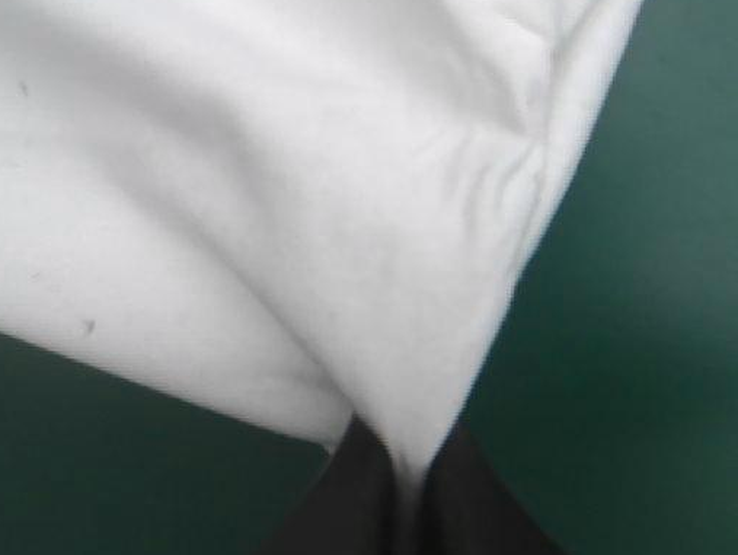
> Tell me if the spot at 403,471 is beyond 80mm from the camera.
Yes.
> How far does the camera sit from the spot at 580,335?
143mm.
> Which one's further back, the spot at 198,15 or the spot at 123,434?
That's the spot at 123,434.
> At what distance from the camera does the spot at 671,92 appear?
Roughly 131mm from the viewpoint.
